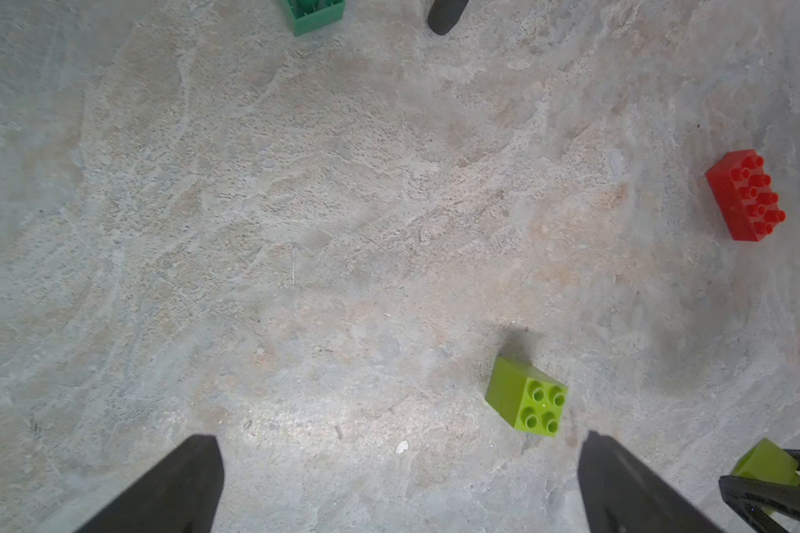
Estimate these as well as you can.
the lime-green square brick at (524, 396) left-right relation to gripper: right
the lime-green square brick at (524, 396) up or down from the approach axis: down
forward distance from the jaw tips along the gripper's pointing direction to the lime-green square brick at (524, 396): 109 millimeters
